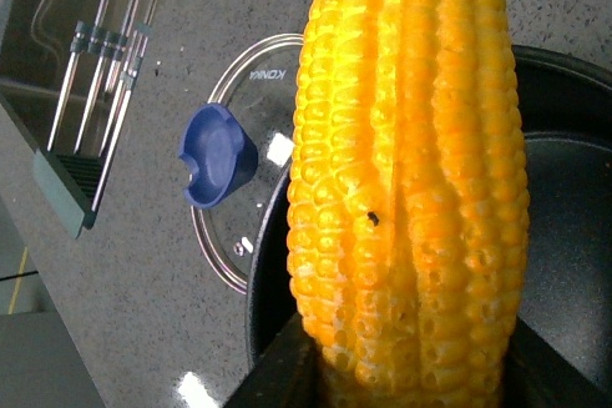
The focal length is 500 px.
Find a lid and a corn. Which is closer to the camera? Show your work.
Lid: pixel (257, 86), depth ≈ 34.1 cm
Corn: pixel (406, 242), depth ≈ 7.7 cm
Comparison: 7.7 < 34.1
Closer to the camera: corn
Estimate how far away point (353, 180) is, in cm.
8.0
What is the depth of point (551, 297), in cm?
20.0
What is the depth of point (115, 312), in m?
0.46
